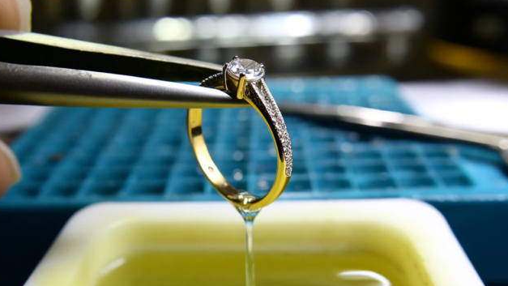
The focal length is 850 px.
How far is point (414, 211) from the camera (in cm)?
16.3
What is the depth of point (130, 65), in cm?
14.5
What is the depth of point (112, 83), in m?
0.14
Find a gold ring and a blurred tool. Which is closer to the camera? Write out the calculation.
Gold ring: at (267, 108), depth ≈ 14.1 cm
Blurred tool: at (483, 138), depth ≈ 21.7 cm
Depths: 14.1 < 21.7
Closer to the camera: gold ring
